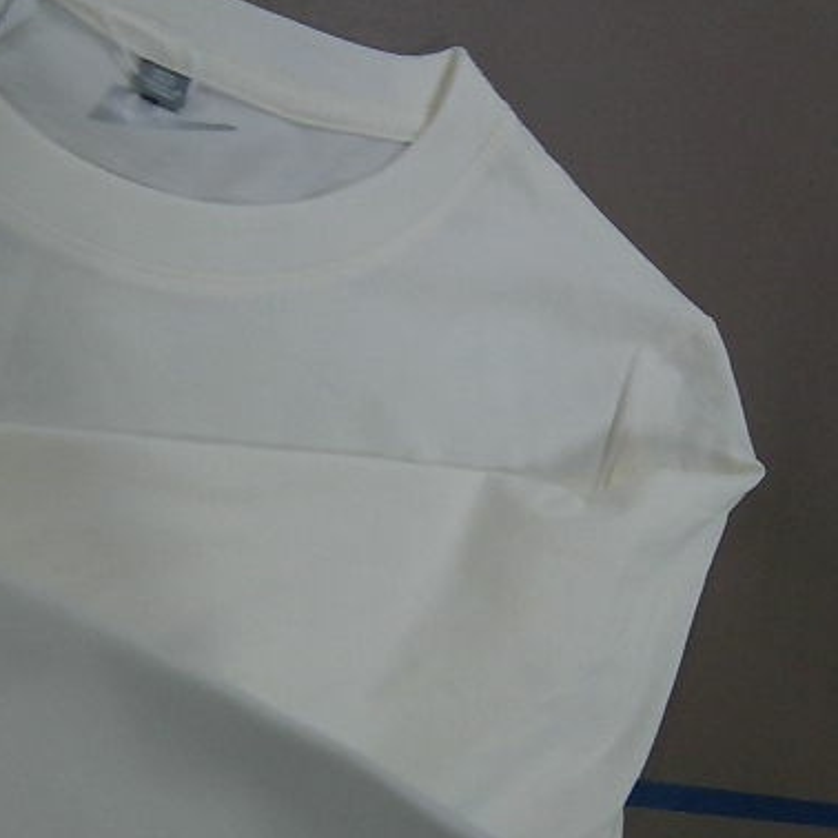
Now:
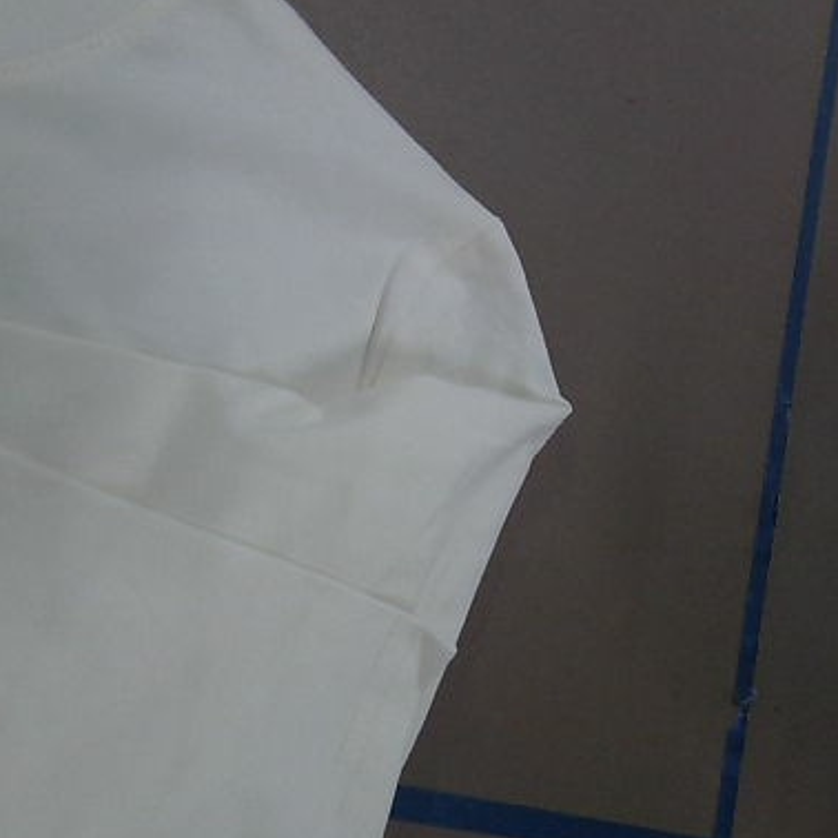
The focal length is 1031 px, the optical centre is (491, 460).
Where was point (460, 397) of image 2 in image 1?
[676, 468]
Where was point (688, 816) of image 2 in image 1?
out of view
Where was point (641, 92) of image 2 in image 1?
[822, 172]
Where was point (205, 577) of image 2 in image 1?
[499, 636]
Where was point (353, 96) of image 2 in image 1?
[597, 225]
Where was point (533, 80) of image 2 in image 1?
[735, 181]
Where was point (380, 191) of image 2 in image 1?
[617, 304]
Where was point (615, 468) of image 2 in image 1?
[793, 511]
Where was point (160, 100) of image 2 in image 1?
[460, 259]
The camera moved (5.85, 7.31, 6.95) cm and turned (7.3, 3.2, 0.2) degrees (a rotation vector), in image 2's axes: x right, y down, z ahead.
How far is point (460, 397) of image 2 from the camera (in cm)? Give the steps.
In image 1: (676, 468)
Lens distortion: small
Corrected for the turn = (676, 468) rotated by (-7.3, -3.2, -0.2) degrees = (619, 599)
Parallax in y = 599 − 397 = 202 px
Pixels from centre = 599 − 460 = 139 px
Depth = (focal length × move down − pixels from centre × move ahead) ÷ parallax = (1031 × 7.31 − 139 × 6.95) ÷ 202 = (7536.61 − 966.05) ÷ 202 = 6570.56 ÷ 202 = 32.5 cm
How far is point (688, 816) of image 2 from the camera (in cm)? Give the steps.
In image 1: out of view, so can't triangulate
Depth ≈ 36.8 cm
